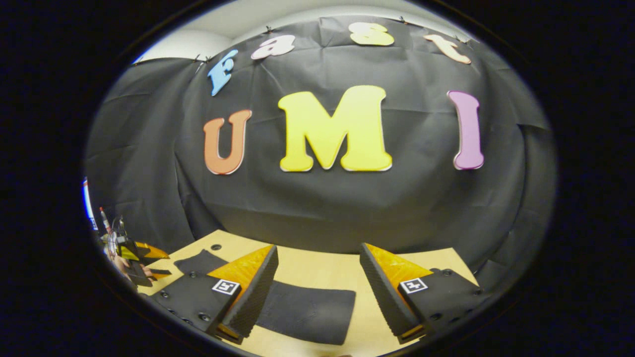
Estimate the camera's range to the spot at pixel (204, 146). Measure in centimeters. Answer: 55.4 cm
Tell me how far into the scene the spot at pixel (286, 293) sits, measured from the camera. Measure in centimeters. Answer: 33.3 cm
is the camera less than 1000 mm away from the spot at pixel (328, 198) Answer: yes
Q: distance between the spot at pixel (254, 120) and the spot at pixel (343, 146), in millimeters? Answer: 377 mm
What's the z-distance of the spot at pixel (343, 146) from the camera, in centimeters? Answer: 48.5 cm
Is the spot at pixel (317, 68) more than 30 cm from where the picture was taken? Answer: yes
